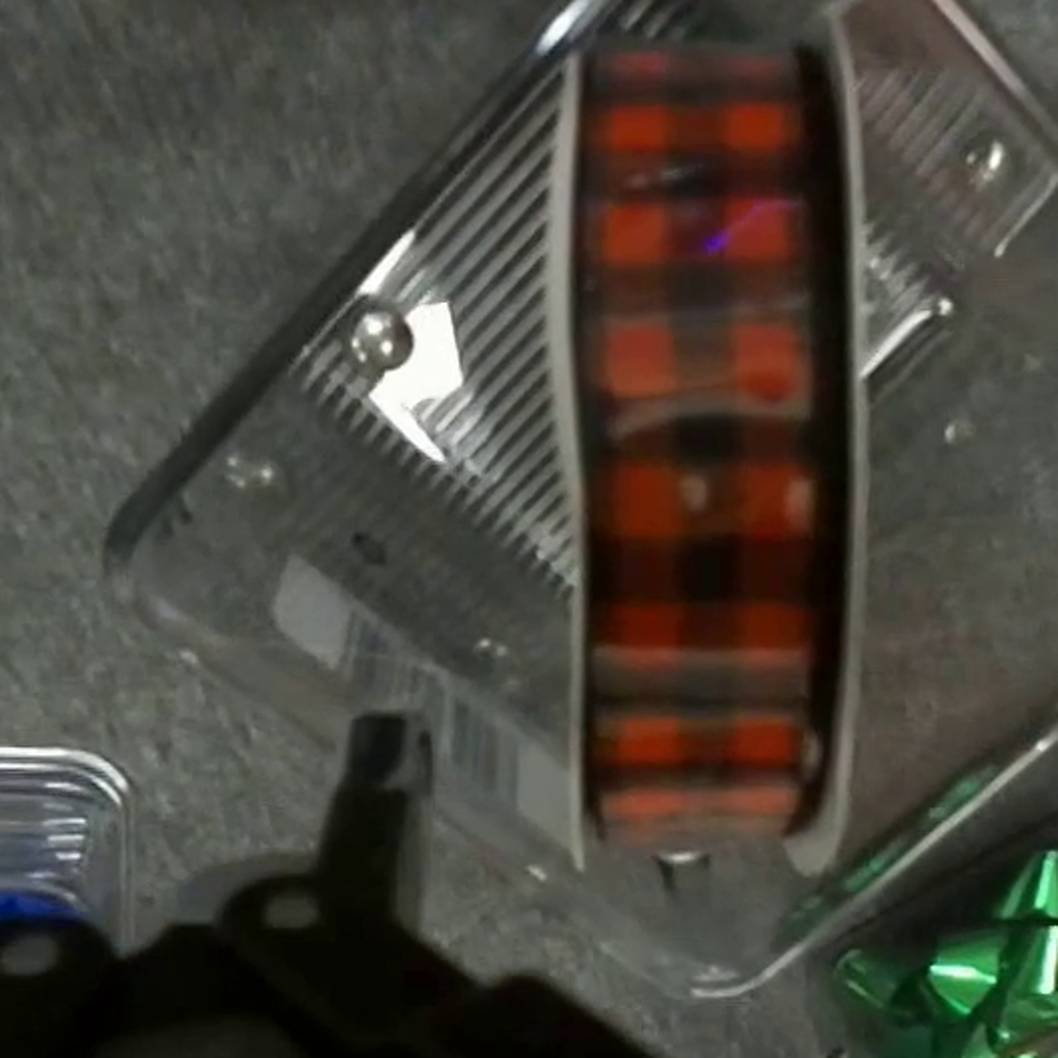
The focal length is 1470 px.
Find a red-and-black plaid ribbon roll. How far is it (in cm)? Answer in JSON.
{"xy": [708, 183], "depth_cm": 13.1}
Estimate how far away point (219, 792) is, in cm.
25.9
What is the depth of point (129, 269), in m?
0.211
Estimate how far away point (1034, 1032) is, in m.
0.254
